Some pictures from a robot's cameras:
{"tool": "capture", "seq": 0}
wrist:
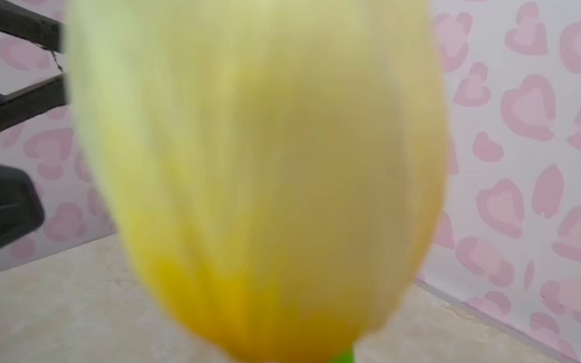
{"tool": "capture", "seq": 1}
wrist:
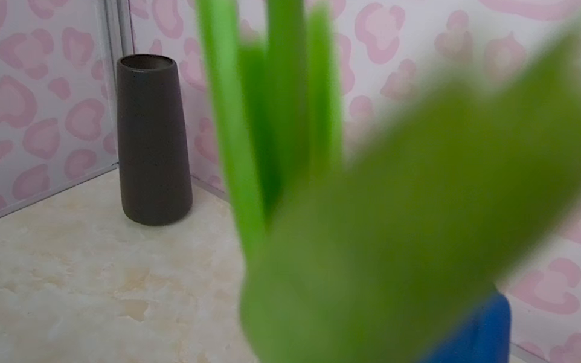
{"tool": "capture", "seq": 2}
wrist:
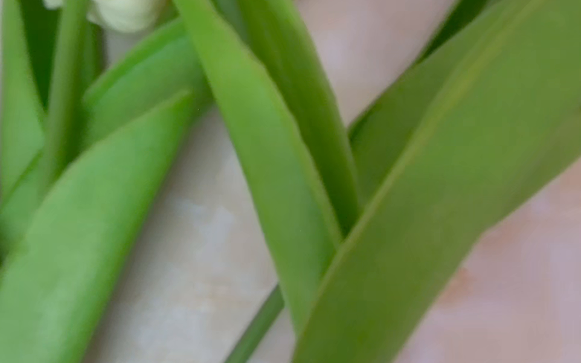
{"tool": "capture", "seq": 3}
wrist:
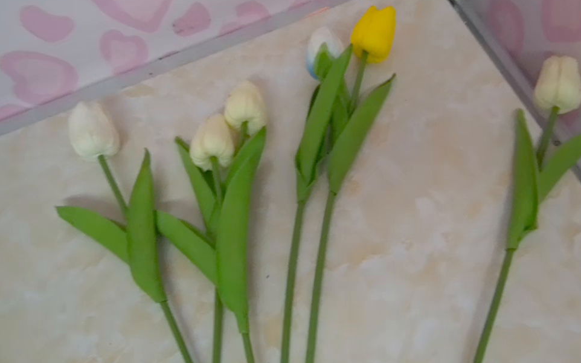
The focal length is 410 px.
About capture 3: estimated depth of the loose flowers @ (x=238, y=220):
28.4 cm.
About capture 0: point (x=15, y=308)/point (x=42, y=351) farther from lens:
Point (x=15, y=308).
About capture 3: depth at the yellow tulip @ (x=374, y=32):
32.6 cm.
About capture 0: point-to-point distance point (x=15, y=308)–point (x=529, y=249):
61.4 cm.
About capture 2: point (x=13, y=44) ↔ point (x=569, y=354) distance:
15.4 cm.
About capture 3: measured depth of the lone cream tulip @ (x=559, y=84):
29.7 cm.
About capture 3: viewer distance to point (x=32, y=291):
31.8 cm.
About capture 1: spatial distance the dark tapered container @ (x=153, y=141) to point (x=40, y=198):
30.0 cm.
